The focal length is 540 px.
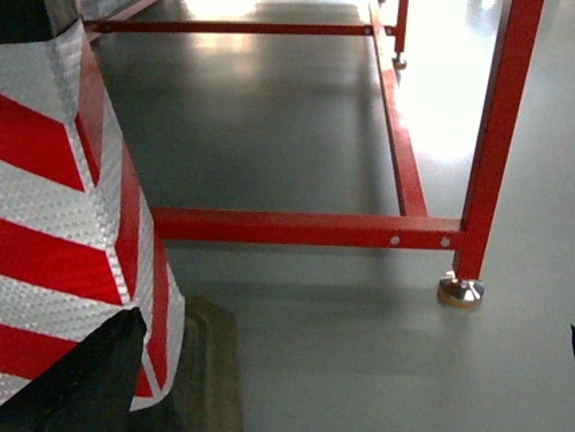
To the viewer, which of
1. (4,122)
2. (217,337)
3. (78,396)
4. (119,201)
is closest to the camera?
(78,396)

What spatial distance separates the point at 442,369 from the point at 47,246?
56.8cm

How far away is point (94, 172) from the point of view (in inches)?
20.03

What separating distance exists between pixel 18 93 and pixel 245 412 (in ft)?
1.62

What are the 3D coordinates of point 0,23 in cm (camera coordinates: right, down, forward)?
(-23.2, -15.6, 43.8)

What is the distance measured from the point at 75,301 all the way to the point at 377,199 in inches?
30.13

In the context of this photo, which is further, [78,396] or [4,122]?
[4,122]

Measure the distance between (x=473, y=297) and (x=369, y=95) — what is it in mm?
1002

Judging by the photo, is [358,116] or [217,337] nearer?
[217,337]

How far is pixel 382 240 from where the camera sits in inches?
33.40

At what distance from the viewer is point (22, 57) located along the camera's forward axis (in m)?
0.45

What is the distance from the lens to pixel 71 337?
56.8 centimetres

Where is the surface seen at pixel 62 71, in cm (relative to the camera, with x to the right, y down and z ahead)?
(-19.4, -12.5, 46.7)

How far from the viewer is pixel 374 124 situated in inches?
60.56

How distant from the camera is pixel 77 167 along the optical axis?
492 mm

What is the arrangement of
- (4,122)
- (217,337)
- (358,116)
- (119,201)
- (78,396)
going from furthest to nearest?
1. (358,116)
2. (217,337)
3. (119,201)
4. (4,122)
5. (78,396)

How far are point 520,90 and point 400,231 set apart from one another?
10.82 inches

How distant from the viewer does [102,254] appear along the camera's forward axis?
0.53 metres

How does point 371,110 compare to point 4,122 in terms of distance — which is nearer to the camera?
point 4,122

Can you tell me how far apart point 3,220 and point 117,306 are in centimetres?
13.6

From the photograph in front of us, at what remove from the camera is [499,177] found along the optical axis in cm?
77.3

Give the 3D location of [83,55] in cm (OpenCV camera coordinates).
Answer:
(-19.3, -15.3, 51.2)

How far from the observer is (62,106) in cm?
47.1
